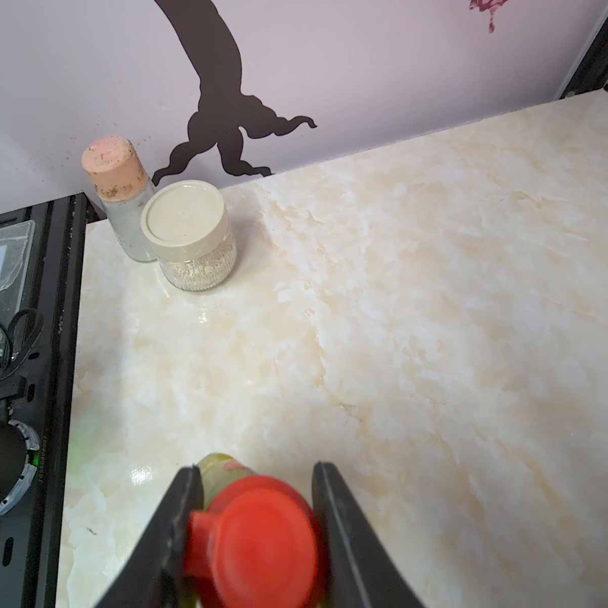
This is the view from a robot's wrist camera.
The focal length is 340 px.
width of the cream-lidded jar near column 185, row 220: 72 mm
